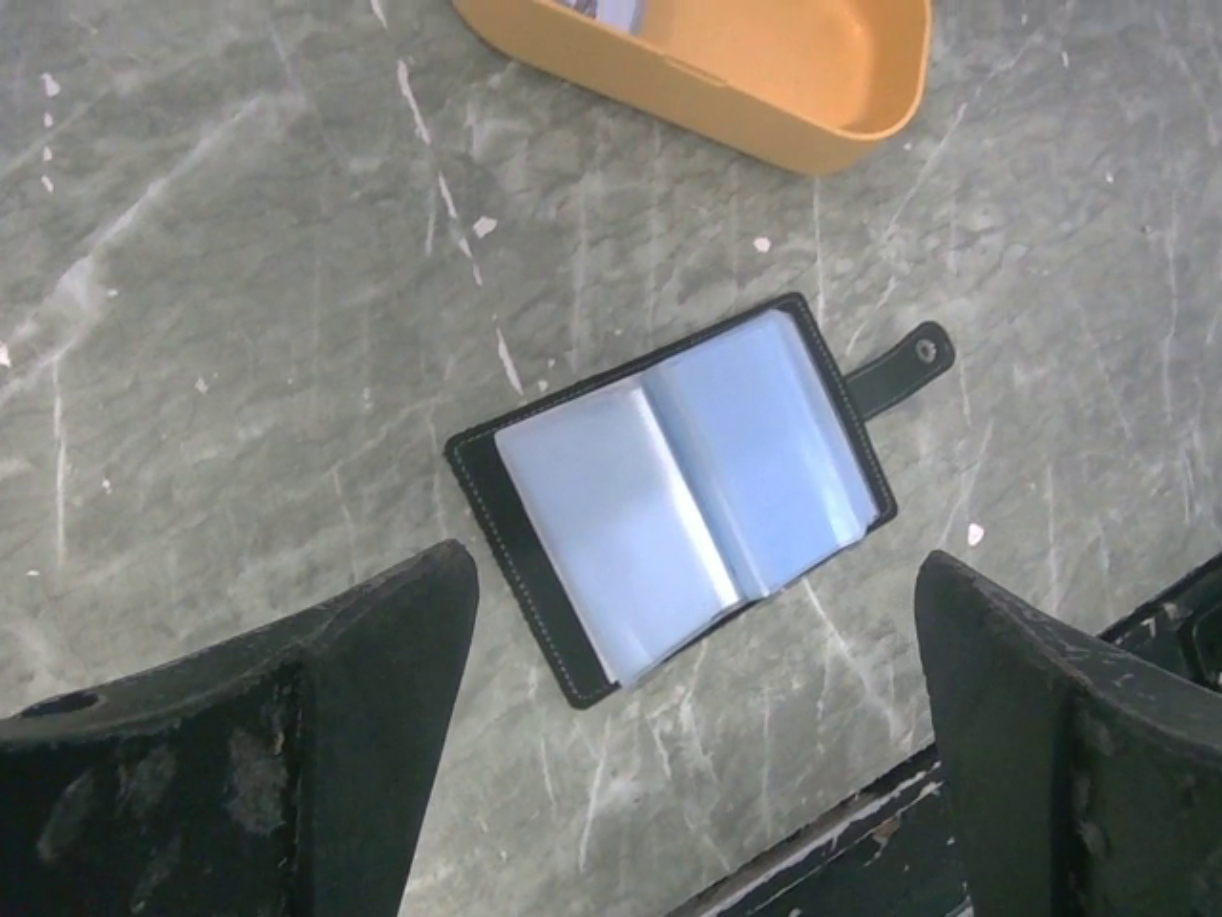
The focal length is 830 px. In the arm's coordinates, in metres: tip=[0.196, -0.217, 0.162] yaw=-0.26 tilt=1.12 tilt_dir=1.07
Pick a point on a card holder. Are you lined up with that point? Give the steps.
Card holder: pixel (676, 482)
Spot straight below the gripper: (511, 579)
Error right in the picture ≈ 0.056 m
Error up in the picture ≈ 0.037 m
Picture right, in the arm's axes = (cos(yaw), sin(yaw)) = (cos(-0.26), sin(-0.26)) = (0.966, -0.257)
Picture up, in the arm's axes = (-sin(yaw), cos(yaw)) = (0.257, 0.966)
Move = error right · picture right + error up · picture up = 0.056 · (0.966, -0.257) + 0.037 · (0.257, 0.966) = (0.064, 0.021) m
Target = tip + move = (0.196, -0.217) + (0.064, 0.021) = (0.260, -0.196) m
Length of the move = √(0.064² + 0.021²) = 0.067 m
Lined up (within 0.02 m)? 0.067 ≥ 0.02, so no
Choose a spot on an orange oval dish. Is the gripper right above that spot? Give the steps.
Orange oval dish: pixel (787, 77)
Spot straight below the gripper: (511, 579)
Error right in the picture ≈ 0.102 m
Error up in the picture ≈ 0.215 m
Picture right, in the arm's axes = (cos(yaw), sin(yaw)) = (cos(-0.26), sin(-0.26)) = (0.966, -0.257)
Picture up, in the arm's axes = (-sin(yaw), cos(yaw)) = (0.257, 0.966)
Move = error right · picture right + error up · picture up = 0.102 · (0.966, -0.257) + 0.215 · (0.257, 0.966) = (0.154, 0.181) m
Target = tip + move = (0.196, -0.217) + (0.154, 0.181) = (0.350, -0.036) m
Length of the move = √(0.154² + 0.181²) = 0.238 m
Lined up (within 0.02 m)? 0.238 ≥ 0.02, so no
